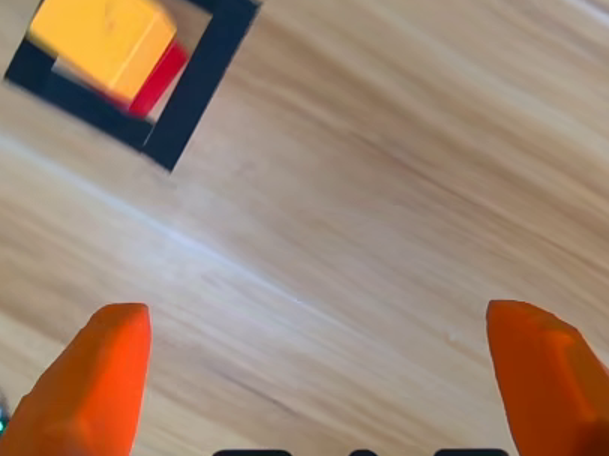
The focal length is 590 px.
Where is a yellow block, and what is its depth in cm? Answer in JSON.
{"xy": [95, 21], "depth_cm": 23.6}
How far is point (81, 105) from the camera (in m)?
0.318
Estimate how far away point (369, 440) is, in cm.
36.2
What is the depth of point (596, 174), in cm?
33.1
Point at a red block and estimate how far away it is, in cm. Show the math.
Pixel: (171, 60)
Endpoints: (137, 114), (181, 48)
Apparent size = sqrt((181 - 137)^2 + (114 - 48)^2) = 79 px
True size ≈ 4.1 cm
Distance = focal length * true size / apparent size = 590 * 4.1 / 79 = 30.6 cm
